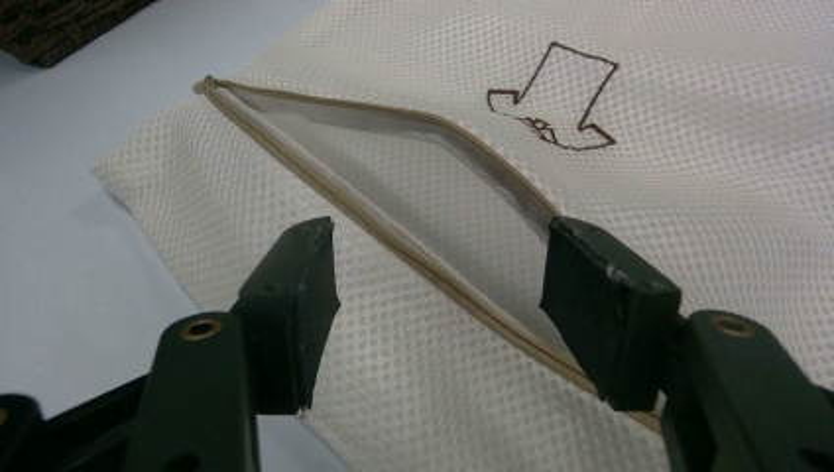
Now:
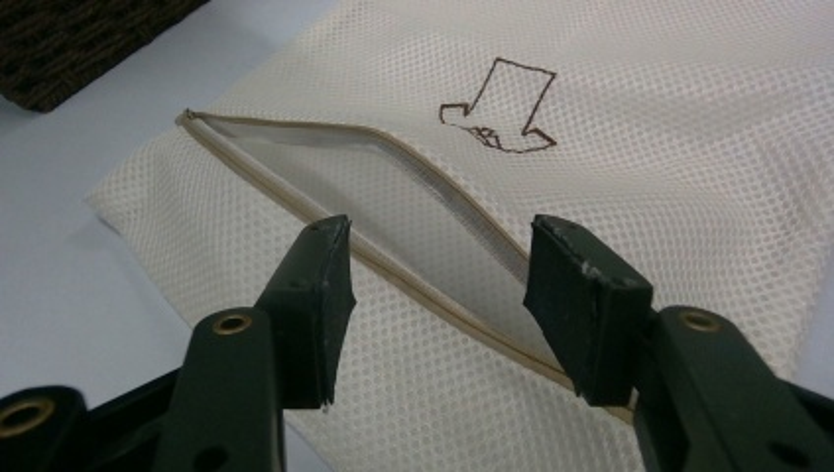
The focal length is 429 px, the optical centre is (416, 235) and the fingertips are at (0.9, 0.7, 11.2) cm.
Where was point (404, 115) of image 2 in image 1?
[448, 98]
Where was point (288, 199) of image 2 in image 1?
[324, 184]
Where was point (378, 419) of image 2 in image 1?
[398, 419]
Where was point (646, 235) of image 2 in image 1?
[717, 248]
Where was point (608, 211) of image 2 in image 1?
[674, 217]
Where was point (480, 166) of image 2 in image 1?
[535, 161]
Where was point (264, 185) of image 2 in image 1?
[298, 167]
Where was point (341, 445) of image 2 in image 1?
[357, 444]
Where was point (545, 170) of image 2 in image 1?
[605, 170]
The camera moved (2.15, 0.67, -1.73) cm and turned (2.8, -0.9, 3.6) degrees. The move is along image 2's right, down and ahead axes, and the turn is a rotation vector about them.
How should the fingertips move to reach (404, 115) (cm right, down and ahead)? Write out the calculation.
Same point in image 1: (448, 98)
Lens distortion: small
Without the rotation = (448, 98) rotated by (-2.8, 0.9, -3.6) degrees = (446, 119)
Shift in x = 446 - 404 = 42 px
Pixels from centre = 446 - 416 = 30 px
Depth = (focal length * move right - pixels from centre * move ahead) / shift = (429 * 2.15 - 30 * (-1.73)) / 42 = (922.35 - (-51.9)) / 42 = 974.25 / 42 = 23.2 cm
Right of the camera = (x - centre x) * depth / focal length = (404 - 416) * 23.2 / 429 = -0.6 cm
Down from the camera = (y - centre y) * depth / focal length = (115 - 235) * 23.2 / 429 = -6.5 cm
Offset = (right, down, depth) - fingertips = (-0.6, -6.5, 23.2) - (0.9, 0.7, 11.2) = (-1.5, -7.2, 12.0) cm
Between the fingers? no
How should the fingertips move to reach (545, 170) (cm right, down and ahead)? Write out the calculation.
Same point in image 1: (605, 170)
Lens distortion: small
Without the rotation = (605, 170) rotated by (-2.8, 0.9, -3.6) degrees = (608, 179)
Shift in x = 608 - 545 = 63 px
Pixels from centre = 608 - 416 = 192 px
Depth = (focal length * move right - pixels from centre * move ahead) / shift = (429 * 2.15 - 192 * (-1.73)) / 63 = (922.35 - (-332.16)) / 63 = 1254.51 / 63 = 19.9 cm
Right of the camera = (x - centre x) * depth / focal length = (545 - 416) * 19.9 / 429 = 6.0 cm
Down from the camera = (y - centre y) * depth / focal length = (170 - 235) * 19.9 / 429 = -3.0 cm
Offset = (right, down, depth) - fingertips = (6.0, -3.0, 19.9) - (0.9, 0.7, 11.2) = (5.1, -3.7, 8.7) cm
Between the fingers? no
